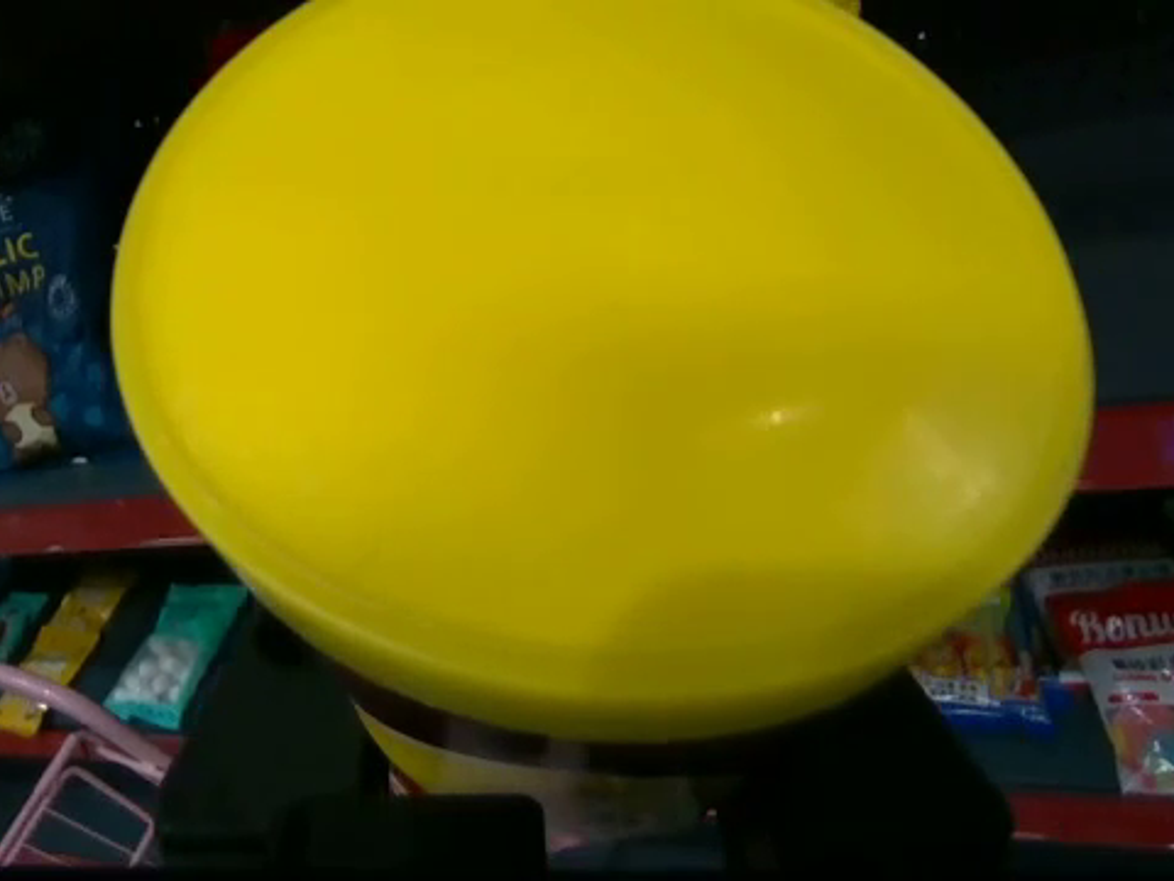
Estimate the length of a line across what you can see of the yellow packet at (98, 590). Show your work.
True size ≈ 9.1 cm
Edge pixels: (75, 625), (113, 568)
Size in pixels = √((113 - 75)² + (625 - 568)²) = 69 px
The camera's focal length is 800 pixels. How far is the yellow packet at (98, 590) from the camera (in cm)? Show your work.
Depth = focal length × true size / size in pixels = 800 × 9.1 / 69 = 105.5 cm
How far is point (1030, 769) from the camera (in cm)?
63.6
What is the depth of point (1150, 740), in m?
0.61
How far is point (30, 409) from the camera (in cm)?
63.6
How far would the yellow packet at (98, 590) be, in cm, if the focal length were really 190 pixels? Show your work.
Depth = focal length × true size / size in pixels = 190 × 9.1 / 69 = 25.1 cm
